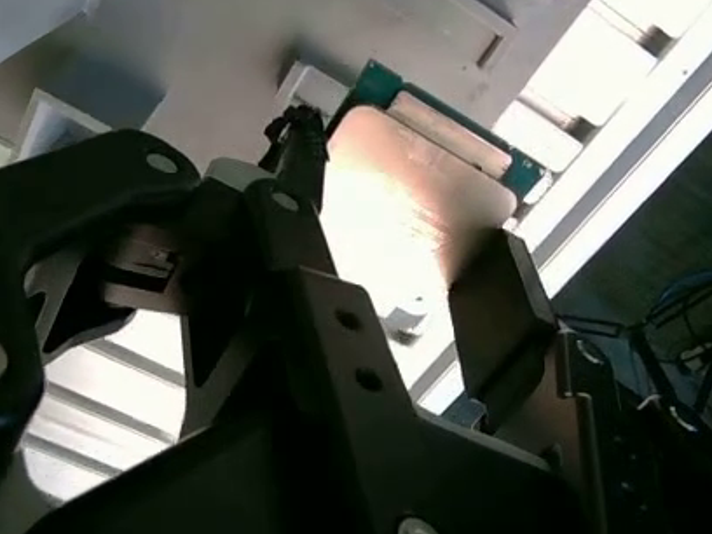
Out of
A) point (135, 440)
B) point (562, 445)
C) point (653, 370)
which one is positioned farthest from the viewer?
point (653, 370)

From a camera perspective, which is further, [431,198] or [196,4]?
[196,4]

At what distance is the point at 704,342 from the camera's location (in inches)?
49.97

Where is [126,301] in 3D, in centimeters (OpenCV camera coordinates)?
(-3.5, 0.5, 10.6)

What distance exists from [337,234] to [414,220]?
0.057ft

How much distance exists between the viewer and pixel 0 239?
0.08 m

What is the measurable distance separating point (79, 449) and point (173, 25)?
0.764 ft

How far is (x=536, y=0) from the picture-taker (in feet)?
0.75

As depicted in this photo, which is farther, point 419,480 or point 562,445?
point 562,445

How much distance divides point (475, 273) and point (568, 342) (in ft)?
0.13

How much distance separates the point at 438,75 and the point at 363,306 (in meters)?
0.17

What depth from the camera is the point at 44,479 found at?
37.2 cm

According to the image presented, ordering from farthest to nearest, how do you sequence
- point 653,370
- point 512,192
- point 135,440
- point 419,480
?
point 653,370, point 135,440, point 512,192, point 419,480

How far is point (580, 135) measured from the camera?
0.27 m

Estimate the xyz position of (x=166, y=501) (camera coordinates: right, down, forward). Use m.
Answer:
(-0.018, 0.022, 0.066)

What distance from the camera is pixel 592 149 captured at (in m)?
0.27

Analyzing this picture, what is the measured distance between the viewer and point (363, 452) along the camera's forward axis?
72mm

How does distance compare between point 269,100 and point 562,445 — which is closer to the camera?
point 562,445

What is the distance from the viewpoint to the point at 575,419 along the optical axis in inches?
3.92

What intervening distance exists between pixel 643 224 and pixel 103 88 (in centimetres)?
116.4

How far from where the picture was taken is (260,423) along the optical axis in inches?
3.16

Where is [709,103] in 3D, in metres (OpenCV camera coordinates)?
(0.132, -0.061, 0.255)

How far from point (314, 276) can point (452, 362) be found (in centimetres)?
24.1
